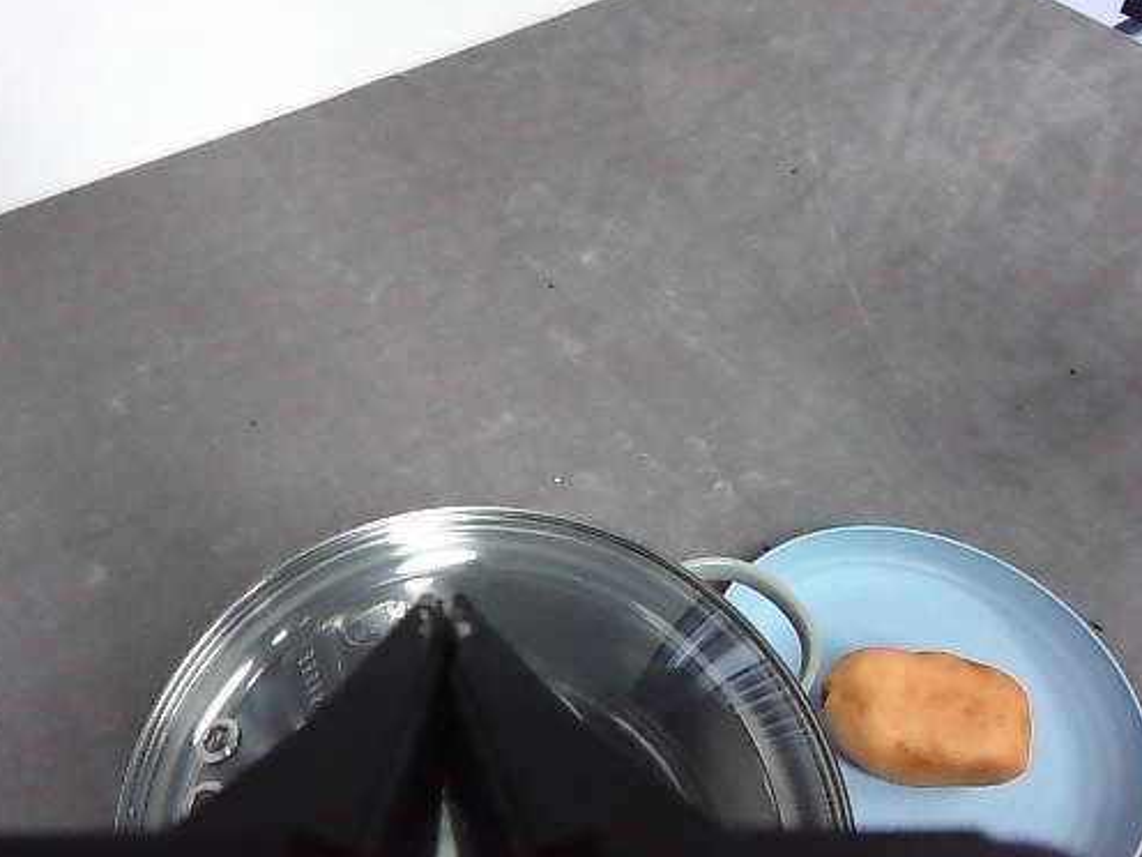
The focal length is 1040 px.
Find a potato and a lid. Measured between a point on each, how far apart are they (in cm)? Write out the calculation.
Potato: pixel (929, 717), depth ≈ 45.5 cm
Lid: pixel (611, 623), depth ≈ 43.9 cm
Offset across the image ≈ 14.7 cm
Depth offset = 45.5 - 43.9 = 1.6 cm
Straight-line distance = sqrt(offset across the image^2 + depth offset^2) = sqrt(14.7^2 + 1.6^2) = 14.8 cm
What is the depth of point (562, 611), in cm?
44.3
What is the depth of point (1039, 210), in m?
0.748
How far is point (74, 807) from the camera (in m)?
0.495
